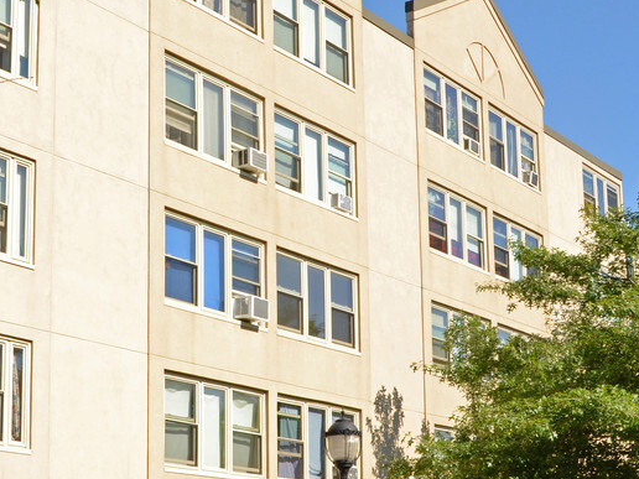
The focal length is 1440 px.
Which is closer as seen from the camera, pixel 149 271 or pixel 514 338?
pixel 149 271

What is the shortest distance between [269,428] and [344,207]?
5.15 m

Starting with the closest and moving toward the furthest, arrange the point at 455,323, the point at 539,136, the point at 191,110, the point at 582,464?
the point at 582,464, the point at 191,110, the point at 455,323, the point at 539,136

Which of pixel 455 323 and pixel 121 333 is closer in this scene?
pixel 121 333

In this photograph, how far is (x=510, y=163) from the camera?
3695 centimetres

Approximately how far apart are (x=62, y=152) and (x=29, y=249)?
1.64 m

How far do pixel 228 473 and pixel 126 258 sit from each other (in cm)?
434

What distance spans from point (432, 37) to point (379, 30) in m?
2.77

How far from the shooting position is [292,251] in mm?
26633

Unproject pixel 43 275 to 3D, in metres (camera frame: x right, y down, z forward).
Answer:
(-3.97, 0.52, 20.59)

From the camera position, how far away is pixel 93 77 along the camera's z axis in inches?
868

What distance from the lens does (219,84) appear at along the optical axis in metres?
25.3

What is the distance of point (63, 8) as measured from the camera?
850 inches

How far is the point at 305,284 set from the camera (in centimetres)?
2702

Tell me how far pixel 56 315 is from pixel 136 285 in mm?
2010

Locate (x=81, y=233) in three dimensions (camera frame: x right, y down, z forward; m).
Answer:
(-3.57, -0.09, 21.42)

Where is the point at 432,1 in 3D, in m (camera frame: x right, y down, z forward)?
(2.57, -5.45, 33.43)

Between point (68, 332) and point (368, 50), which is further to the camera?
point (368, 50)

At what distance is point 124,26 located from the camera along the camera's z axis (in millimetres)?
22858

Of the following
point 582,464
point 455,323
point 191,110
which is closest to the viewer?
point 582,464

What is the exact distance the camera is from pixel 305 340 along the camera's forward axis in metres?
26.7

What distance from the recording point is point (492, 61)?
119ft

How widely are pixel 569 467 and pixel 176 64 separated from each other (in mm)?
9207
